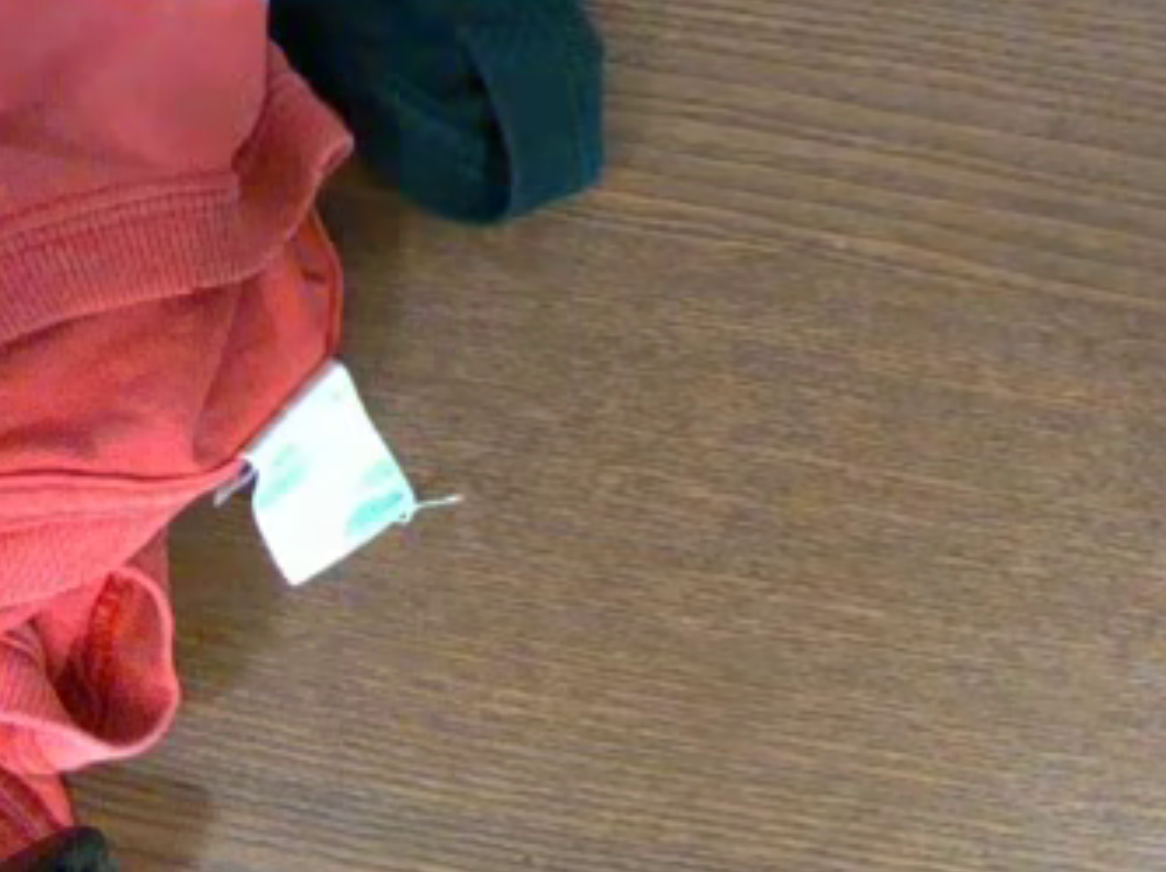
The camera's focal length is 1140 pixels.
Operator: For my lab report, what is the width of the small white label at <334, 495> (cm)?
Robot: I'd put it at 3.0 centimeters.
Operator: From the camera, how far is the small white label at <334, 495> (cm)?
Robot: That's 24.3 centimeters.
